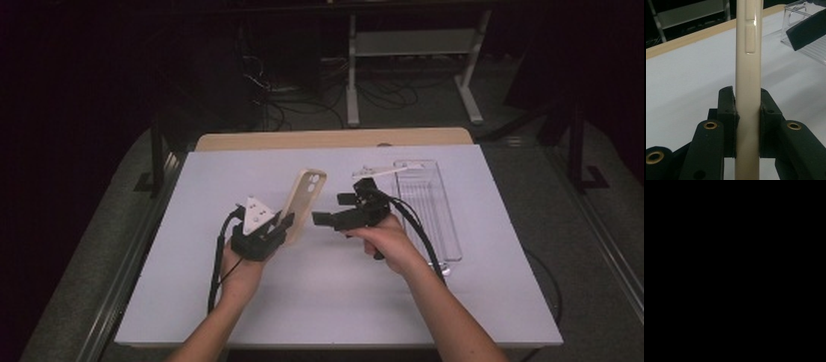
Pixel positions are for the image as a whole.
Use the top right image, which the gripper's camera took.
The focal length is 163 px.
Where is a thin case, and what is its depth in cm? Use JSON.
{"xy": [749, 56], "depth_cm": 7.9}
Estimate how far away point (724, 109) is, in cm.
8.2
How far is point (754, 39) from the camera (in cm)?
7.8
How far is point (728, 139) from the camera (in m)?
0.080
